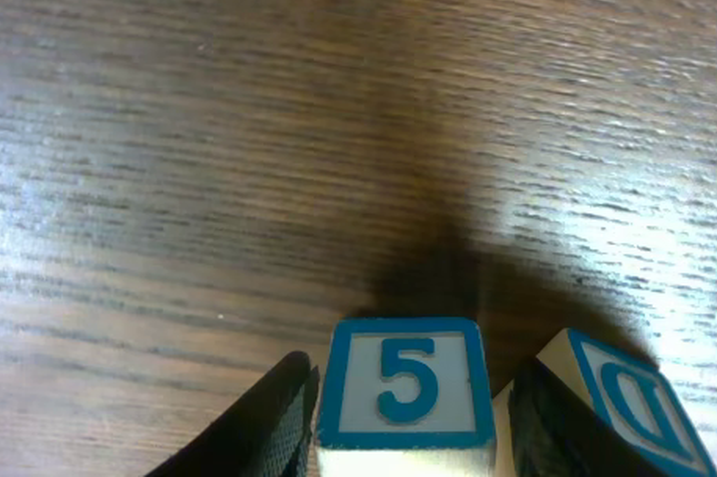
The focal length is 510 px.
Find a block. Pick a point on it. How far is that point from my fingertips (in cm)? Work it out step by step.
Where the fingertips would meet: at (408, 380), depth: about 9.5 cm
Block: at (405, 424), depth: about 7.9 cm
Ahead = object depth - fingertip depth = 7.9 - 9.5 = -1.6 cm
Right of the fingertips: about 0.0 cm
Down from the fingertips: about 0.1 cm
Distance = sqrt(ahead^2 + right^2 + down^2) = sqrt((-1.6)^2 + 0.0^2 + 0.1^2) = 1.6 cm
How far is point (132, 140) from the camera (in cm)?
8.7
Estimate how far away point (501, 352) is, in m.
0.11
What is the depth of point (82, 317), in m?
0.11
